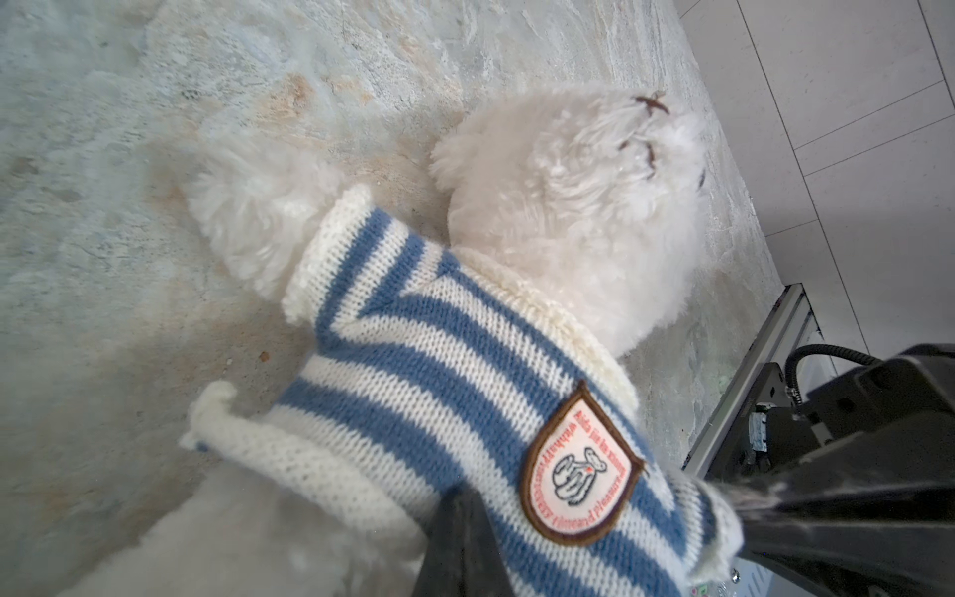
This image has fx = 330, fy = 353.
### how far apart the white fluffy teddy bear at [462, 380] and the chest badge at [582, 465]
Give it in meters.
0.041 meters

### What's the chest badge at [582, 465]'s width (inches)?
1.3 inches

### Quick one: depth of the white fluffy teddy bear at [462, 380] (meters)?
0.092 meters

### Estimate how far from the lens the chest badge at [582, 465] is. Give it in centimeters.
9.4 centimeters

